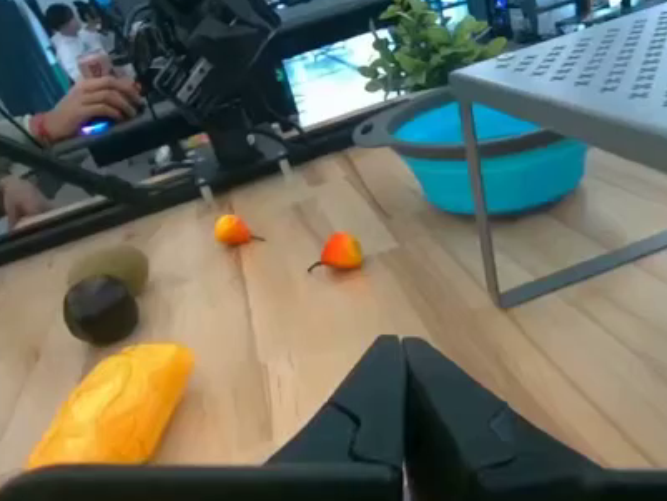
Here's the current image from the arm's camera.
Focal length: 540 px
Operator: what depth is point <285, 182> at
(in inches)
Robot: 27.0 in
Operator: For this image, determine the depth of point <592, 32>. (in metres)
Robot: 0.281 m
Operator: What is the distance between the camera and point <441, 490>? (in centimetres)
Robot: 6.9 cm
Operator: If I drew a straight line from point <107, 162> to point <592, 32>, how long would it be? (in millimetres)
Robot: 934 mm
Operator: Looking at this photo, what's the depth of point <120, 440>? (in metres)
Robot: 0.286 m
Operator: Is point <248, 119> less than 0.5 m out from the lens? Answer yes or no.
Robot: no
